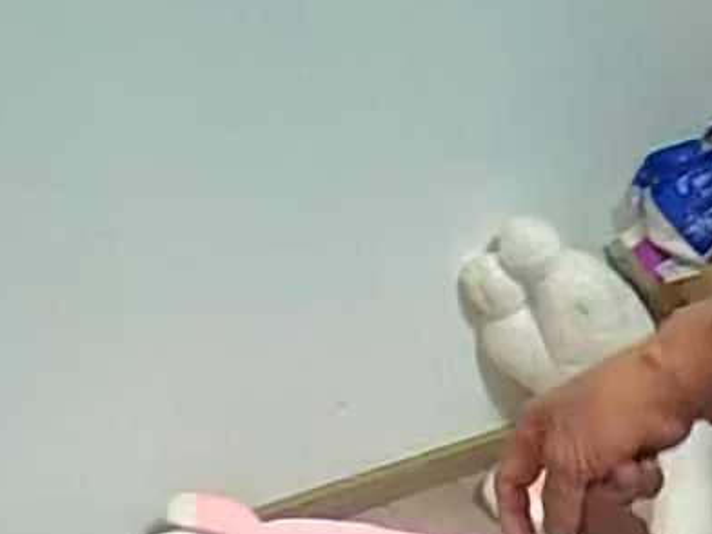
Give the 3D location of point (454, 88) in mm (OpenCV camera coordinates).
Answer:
(111, -200, 1166)

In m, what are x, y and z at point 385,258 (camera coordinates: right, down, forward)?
(0.041, -0.011, 1.419)

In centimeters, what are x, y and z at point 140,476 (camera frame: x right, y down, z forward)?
(-34.2, 33.3, 165.5)

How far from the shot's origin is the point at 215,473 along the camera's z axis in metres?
1.72

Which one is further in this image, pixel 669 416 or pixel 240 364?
pixel 240 364

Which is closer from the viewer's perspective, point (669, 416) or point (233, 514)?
point (669, 416)

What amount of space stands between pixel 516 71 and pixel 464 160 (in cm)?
15.1

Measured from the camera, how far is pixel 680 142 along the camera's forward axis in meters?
1.69

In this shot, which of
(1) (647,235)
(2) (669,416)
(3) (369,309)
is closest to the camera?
(2) (669,416)

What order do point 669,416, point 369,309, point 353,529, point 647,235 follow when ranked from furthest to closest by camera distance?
point 647,235 → point 369,309 → point 353,529 → point 669,416

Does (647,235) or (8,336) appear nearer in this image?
(8,336)

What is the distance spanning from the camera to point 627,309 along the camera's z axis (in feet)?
5.07

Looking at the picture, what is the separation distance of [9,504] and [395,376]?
65.9 centimetres

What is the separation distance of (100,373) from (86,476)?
10.23 inches

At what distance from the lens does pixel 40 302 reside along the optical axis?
1.33 m

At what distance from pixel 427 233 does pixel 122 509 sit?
0.71m

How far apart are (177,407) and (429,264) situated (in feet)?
1.43

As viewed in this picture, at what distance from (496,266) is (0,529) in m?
0.92

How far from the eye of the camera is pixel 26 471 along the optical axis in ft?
5.44

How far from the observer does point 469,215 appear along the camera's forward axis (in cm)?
145.0

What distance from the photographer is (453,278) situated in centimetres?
156.2

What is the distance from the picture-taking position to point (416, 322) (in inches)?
61.95

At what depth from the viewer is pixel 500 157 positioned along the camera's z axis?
1387 millimetres
